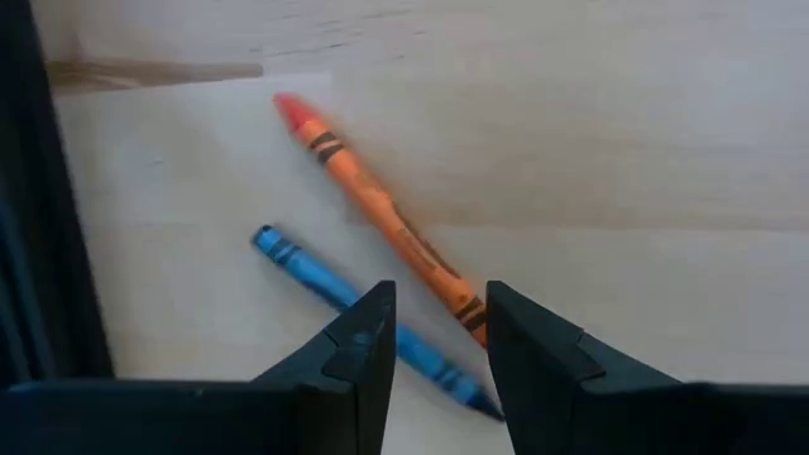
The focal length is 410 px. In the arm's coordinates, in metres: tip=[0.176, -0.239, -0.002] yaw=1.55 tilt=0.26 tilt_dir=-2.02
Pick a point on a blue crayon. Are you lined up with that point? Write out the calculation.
Blue crayon: pixel (291, 258)
Spot straight below the gripper: (448, 292)
Offset right in the image ≈ -0.049 m
Offset up in the image ≈ 0.006 m
Image right, in the arm's axes = (cos(yaw), sin(yaw)) = (cos(1.55), sin(1.55)) = (0.021, 1.000)
Image up, in the arm's axes = (-sin(yaw), cos(yaw)) = (-1.000, 0.021)
Move = offset right × image right + offset up × image up = -0.049 × (0.021, 1.000) + 0.006 × (-1.000, 0.021) = (-0.007, -0.049) m
Target = tip + move = (0.176, -0.239) + (-0.007, -0.049) = (0.169, -0.288) m
Length of the move = √((-0.007)² + (-0.049)²) = 0.049 m
Lined up (within 0.02 m)? 0.049 ≥ 0.02, so no
